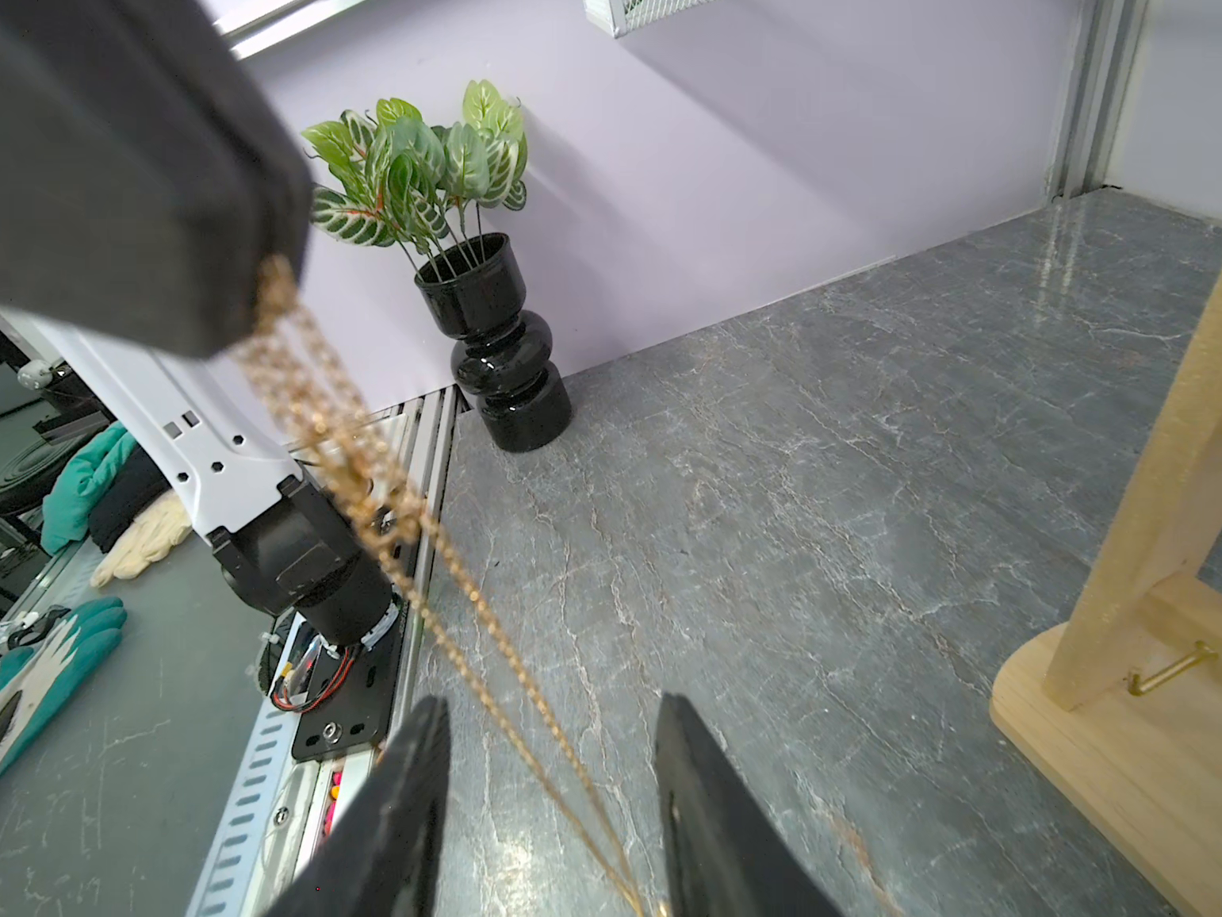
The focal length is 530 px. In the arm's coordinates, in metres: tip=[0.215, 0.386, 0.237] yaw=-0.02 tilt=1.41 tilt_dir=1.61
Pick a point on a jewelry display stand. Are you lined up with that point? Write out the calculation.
Jewelry display stand: pixel (1147, 700)
Where the gripper would land if lowered straight down: (549, 731)
Gap right in the image ≈ 0.203 m
Gap up in the image ≈ 0.077 m
Image right, in the arm's axes = (cos(yaw), sin(yaw)) = (cos(-0.02), sin(-0.02)) = (1.000, -0.020)
Image up, in the arm's axes = (-sin(yaw), cos(yaw)) = (0.020, 1.000)
Move = gap right · image right + gap up · image up = 0.203 · (1.000, -0.020) + 0.077 · (0.020, 1.000) = (0.205, 0.073) m
Goal = tip + move = (0.215, 0.386) + (0.205, 0.073) = (0.420, 0.459) m
Length of the move = √(0.205² + 0.073²) = 0.218 m
Lined up (within 0.02 m)? 0.218 ≥ 0.02, so no
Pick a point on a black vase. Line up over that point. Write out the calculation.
Black vase: pixel (476, 290)
Where the gripper would land if lowered straight down: (549, 731)
Gap right in the image ≈ -0.084 m
Gap up in the image ≈ 0.373 m
Image right, in the arm's axes = (cos(yaw), sin(yaw)) = (cos(-0.02), sin(-0.02)) = (1.000, -0.020)
Image up, in the arm's axes = (-sin(yaw), cos(yaw)) = (0.020, 1.000)
Move = gap right · image right + gap up · image up = -0.084 · (1.000, -0.020) + 0.373 · (0.020, 1.000) = (-0.077, 0.375) m
Goal = tip + move = (0.215, 0.386) + (-0.077, 0.375) = (0.138, 0.761) m
Length of the move = √((-0.077)² + 0.375²) = 0.383 m
Lined up to begin with (within 0.02 m)? 0.383 ≥ 0.02, so no
